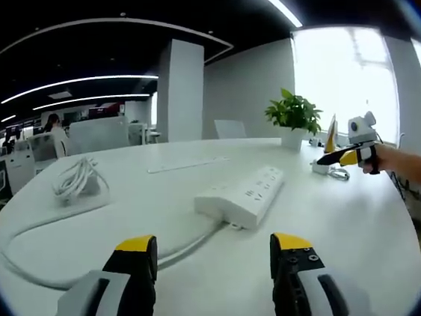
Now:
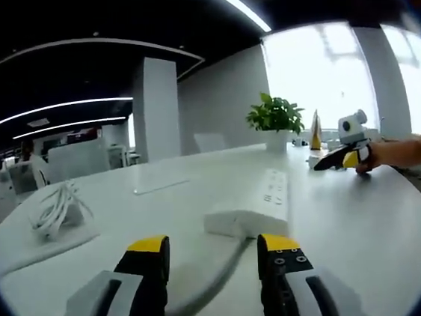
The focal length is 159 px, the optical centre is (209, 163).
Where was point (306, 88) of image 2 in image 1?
[332, 90]
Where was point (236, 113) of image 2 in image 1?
[260, 104]
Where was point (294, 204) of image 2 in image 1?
[279, 203]
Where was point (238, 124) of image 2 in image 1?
[259, 116]
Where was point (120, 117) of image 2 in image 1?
[144, 94]
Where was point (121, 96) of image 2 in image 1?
[147, 74]
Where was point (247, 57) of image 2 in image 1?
[276, 49]
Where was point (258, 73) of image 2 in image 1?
[285, 67]
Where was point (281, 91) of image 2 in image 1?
[306, 90]
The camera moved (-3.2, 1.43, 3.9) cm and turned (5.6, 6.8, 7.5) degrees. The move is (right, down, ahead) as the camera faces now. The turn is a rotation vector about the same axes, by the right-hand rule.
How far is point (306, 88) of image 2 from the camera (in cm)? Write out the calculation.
Same point in image 1: (332, 90)
Lens distortion: too large to triangulate
Estimated depth ≈ 188.3 cm
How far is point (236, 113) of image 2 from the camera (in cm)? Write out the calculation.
Same point in image 1: (260, 104)
Lens distortion: too large to triangulate
Estimated depth ≈ 277.7 cm
